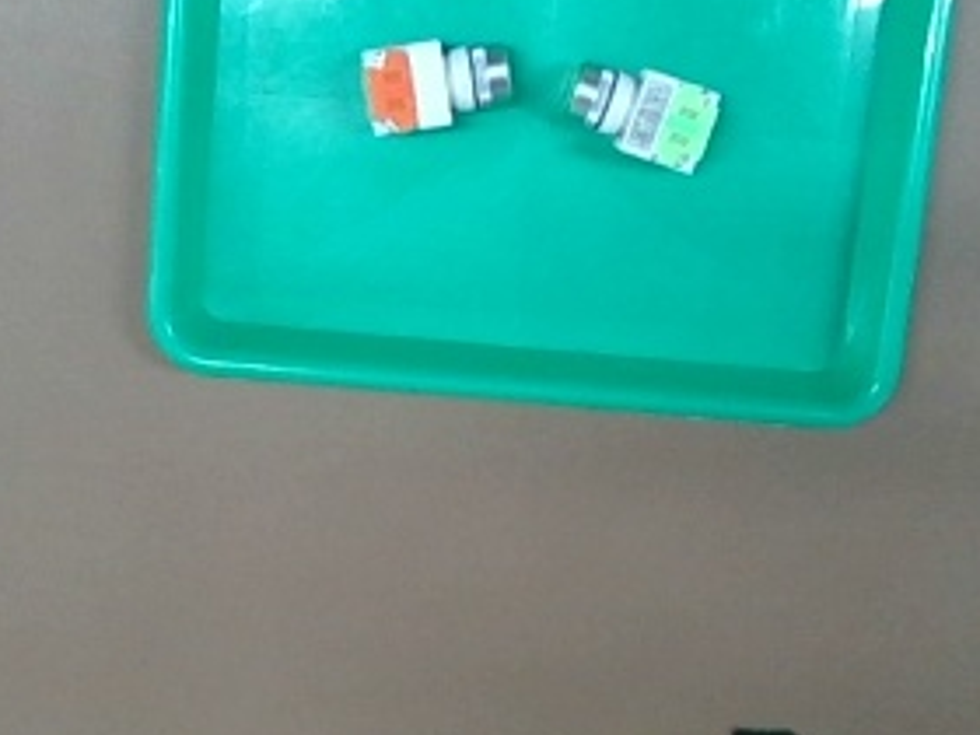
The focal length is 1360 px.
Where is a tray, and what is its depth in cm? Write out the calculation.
Position in the image: (337, 285)
Edges: (163, 76), (937, 143)
Size in the image = √((937 − 163)² + (143 − 76)²) = 777 px
Physical size ≈ 34.1 cm
Depth = focal length × physical size / size in the image = 1360 × 34.1 / 777 = 59.7 cm
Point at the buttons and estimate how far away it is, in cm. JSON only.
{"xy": [428, 85], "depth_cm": 58.2}
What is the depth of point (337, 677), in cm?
66.4
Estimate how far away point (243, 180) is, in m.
0.62
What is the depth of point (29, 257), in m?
0.63
